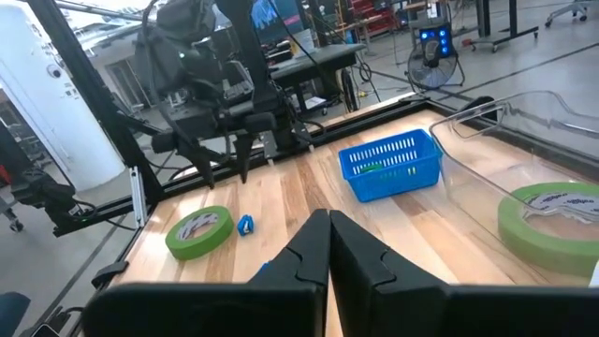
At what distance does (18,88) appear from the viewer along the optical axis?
319.5 centimetres

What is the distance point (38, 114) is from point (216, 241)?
402.2cm

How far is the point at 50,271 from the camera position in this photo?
2349 millimetres

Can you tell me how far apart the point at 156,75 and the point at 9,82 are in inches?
159.93

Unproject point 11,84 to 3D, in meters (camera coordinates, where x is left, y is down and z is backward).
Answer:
(3.032, -0.895, -3.160)

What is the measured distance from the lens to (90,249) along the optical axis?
2.504 metres

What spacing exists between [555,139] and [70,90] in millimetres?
4317

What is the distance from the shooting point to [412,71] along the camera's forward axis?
11.482 ft

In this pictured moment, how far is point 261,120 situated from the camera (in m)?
0.436

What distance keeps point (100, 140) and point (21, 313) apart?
298.2 centimetres

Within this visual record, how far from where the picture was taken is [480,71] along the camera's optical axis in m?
3.440

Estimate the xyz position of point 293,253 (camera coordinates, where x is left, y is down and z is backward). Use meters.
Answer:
(0.001, 0.019, -0.071)

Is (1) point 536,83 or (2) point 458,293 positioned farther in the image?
(1) point 536,83

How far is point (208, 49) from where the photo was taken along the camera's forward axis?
41.6 centimetres

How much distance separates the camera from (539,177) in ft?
1.324

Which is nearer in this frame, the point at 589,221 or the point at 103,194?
the point at 589,221

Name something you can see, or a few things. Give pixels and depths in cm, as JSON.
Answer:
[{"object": "fan", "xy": [432, 57], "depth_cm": 345.6}]

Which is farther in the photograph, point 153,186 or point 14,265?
point 14,265
